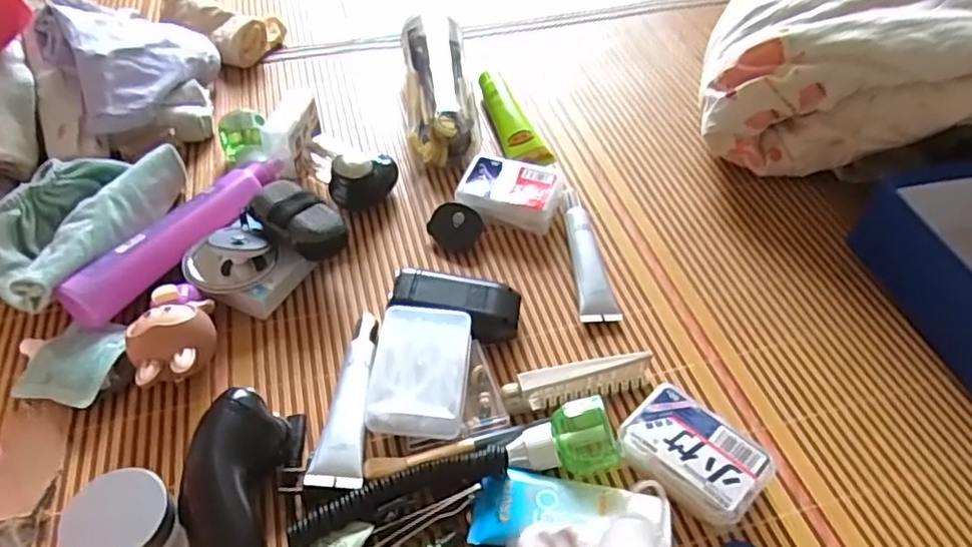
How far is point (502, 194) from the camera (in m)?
0.570
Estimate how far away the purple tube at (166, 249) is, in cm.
51.8
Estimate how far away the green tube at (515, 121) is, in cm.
66.5
